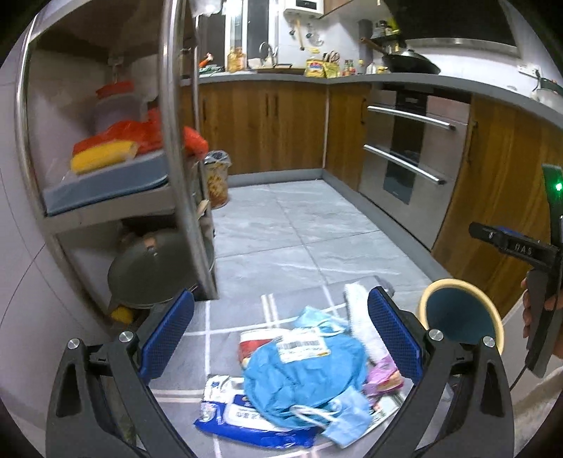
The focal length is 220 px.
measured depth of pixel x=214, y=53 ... 141 cm
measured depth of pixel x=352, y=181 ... 125 cm
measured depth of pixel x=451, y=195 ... 59 cm
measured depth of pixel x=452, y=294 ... 39 cm
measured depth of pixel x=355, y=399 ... 19 cm
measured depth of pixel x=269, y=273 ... 81 cm
